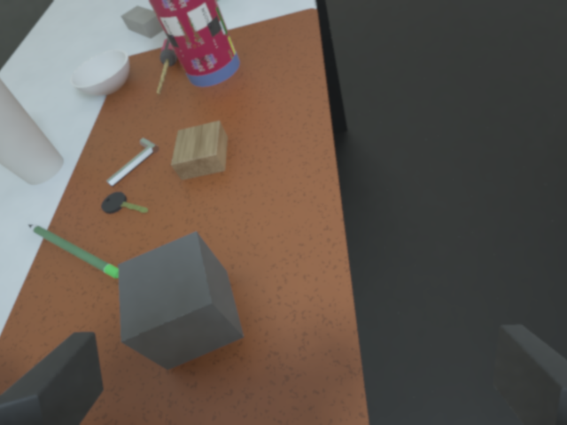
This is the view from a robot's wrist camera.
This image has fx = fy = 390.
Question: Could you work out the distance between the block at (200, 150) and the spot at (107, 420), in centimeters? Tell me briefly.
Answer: Roughly 22.1 cm.

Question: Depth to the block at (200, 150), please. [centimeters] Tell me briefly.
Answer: The depth is 36.2 cm.

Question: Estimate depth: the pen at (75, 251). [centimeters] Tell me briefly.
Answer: The pen at (75, 251) sits about 34.8 cm away.

